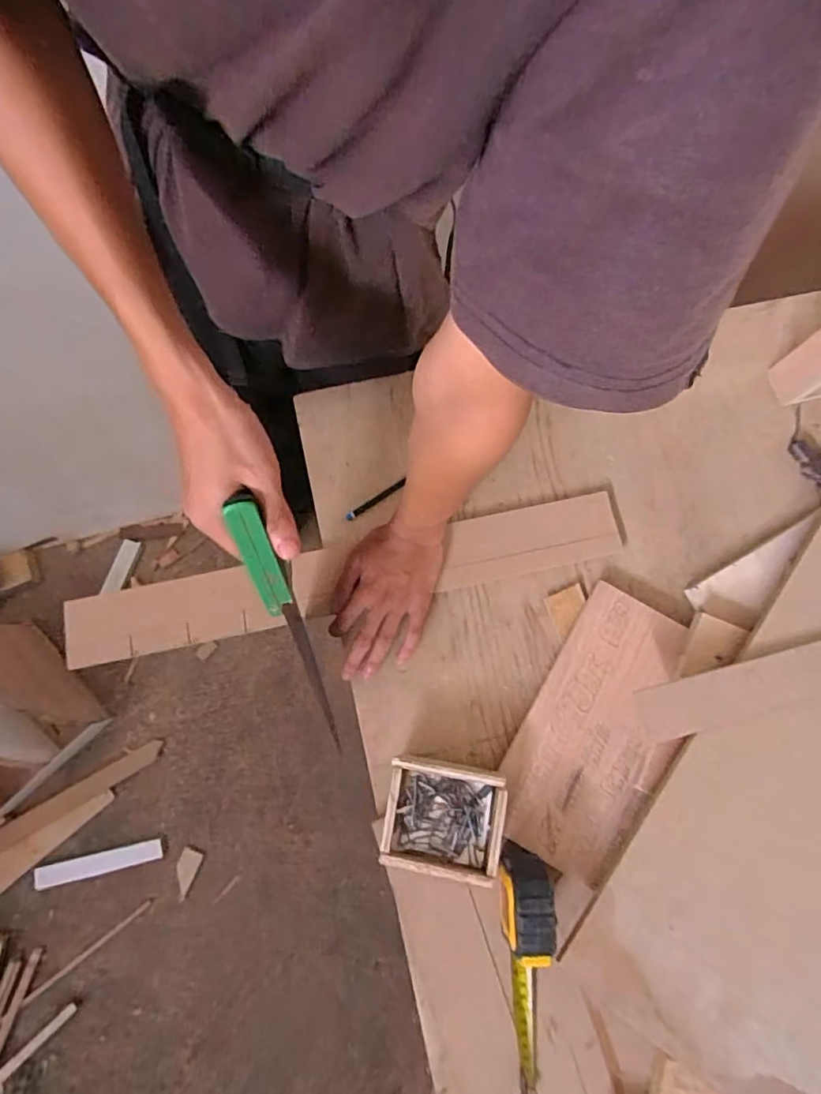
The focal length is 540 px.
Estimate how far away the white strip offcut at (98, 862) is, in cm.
122.0
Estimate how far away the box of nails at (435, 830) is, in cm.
53.4
